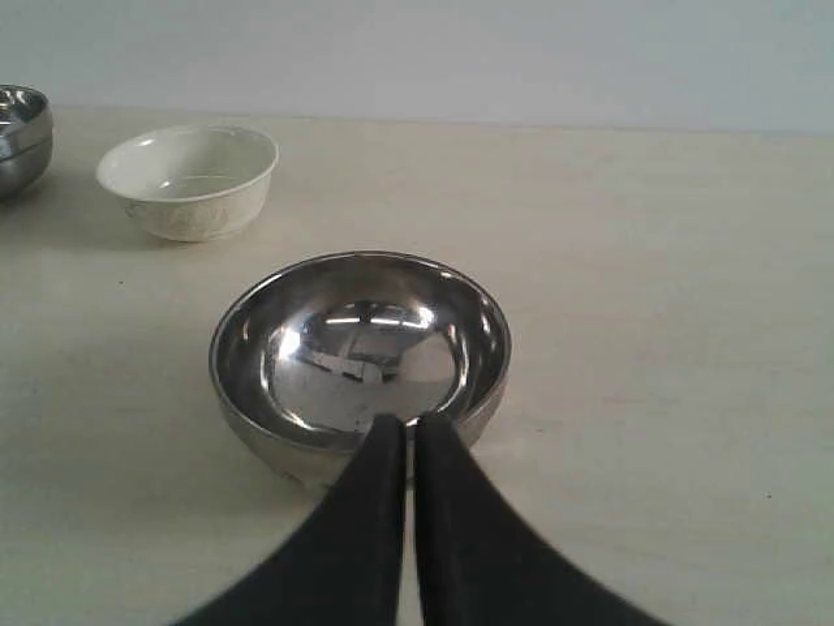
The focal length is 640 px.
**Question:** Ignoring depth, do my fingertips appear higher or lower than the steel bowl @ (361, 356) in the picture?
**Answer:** Lower

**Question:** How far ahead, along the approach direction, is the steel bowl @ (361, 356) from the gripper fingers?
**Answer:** 21.2 cm

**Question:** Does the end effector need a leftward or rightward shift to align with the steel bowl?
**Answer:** Left

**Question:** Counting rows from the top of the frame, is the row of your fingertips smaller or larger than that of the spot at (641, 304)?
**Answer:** Larger

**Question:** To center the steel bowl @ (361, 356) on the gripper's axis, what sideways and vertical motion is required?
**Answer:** Left 2.6 cm / down 8.6 cm

